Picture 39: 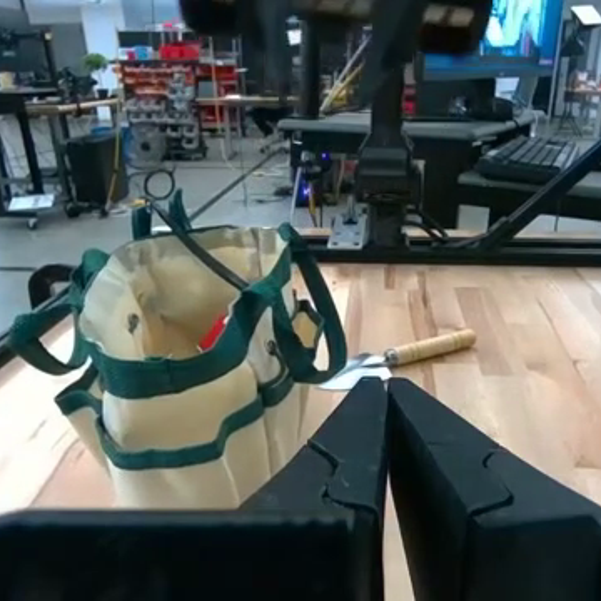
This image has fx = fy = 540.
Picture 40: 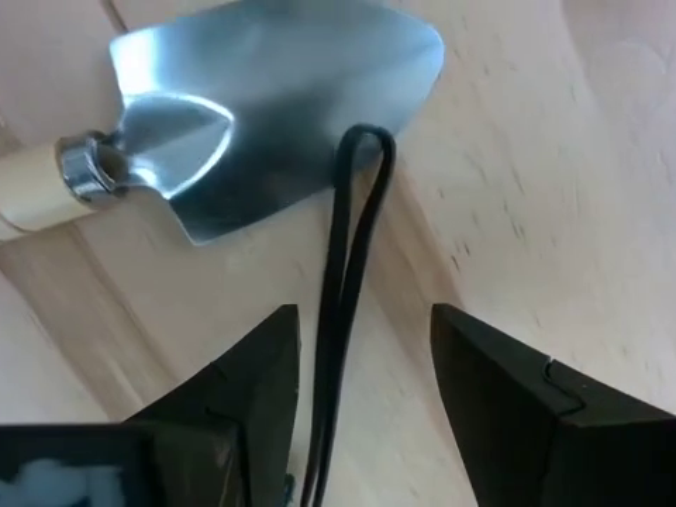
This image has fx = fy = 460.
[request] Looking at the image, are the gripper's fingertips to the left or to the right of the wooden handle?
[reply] Right
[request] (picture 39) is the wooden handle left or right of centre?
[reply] Right
